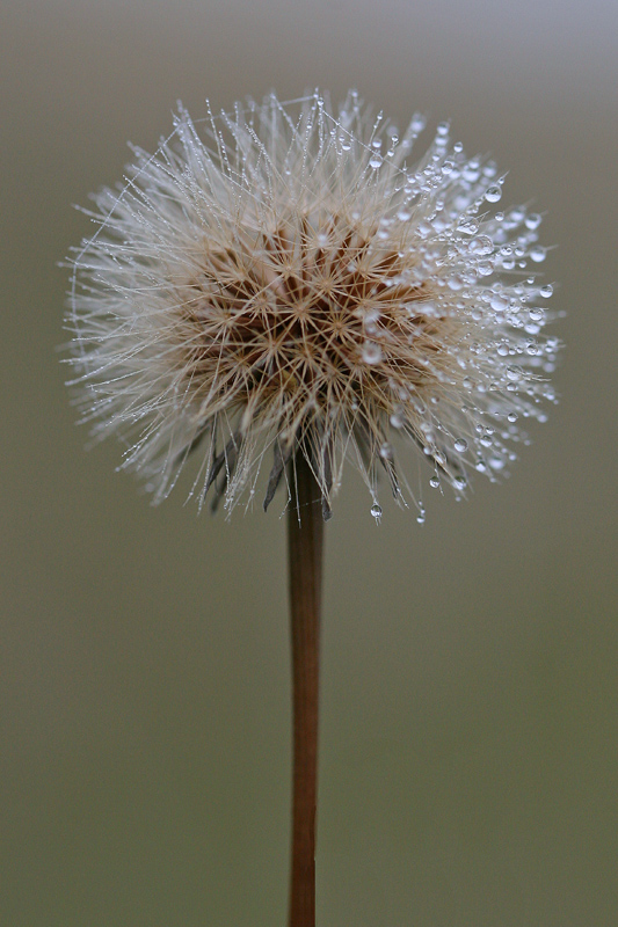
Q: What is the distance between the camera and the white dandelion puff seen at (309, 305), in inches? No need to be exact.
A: Depth: 3 in.
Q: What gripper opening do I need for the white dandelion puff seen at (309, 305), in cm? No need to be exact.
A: roughly 4 cm
